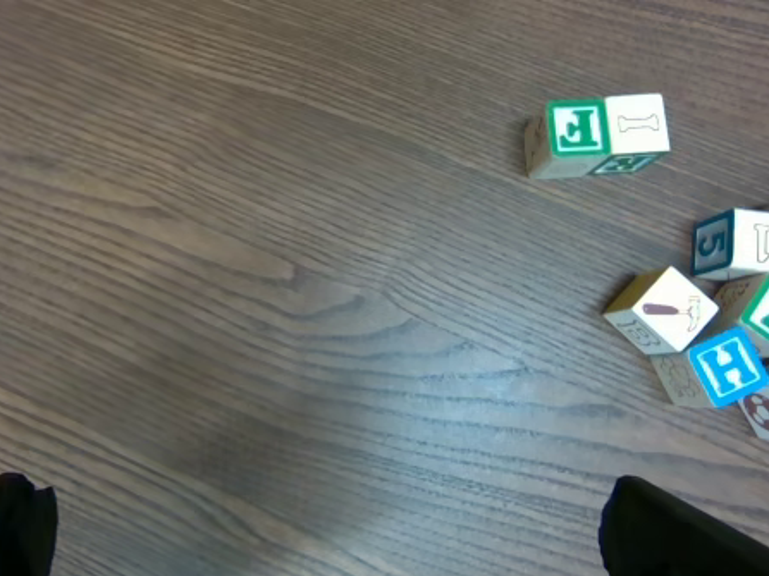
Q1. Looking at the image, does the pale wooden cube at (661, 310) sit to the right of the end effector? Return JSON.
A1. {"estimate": true}

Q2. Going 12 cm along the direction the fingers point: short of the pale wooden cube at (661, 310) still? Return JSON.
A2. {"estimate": true}

